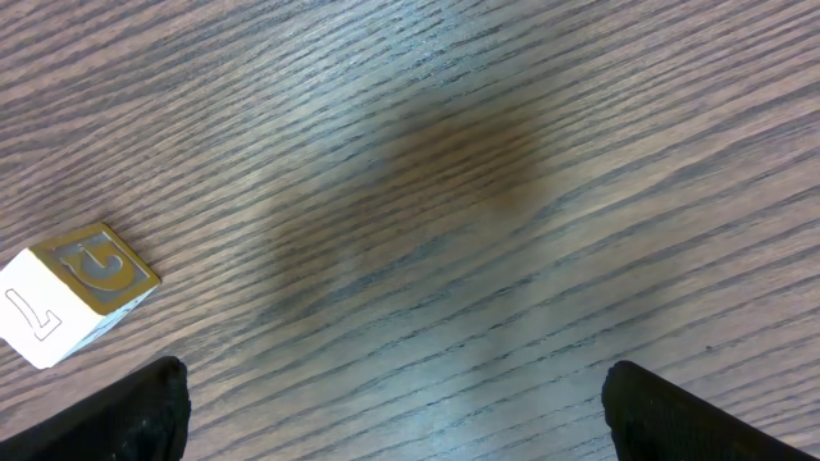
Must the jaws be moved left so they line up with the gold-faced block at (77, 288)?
Yep.
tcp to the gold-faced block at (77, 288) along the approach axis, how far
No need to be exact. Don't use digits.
Three centimetres.
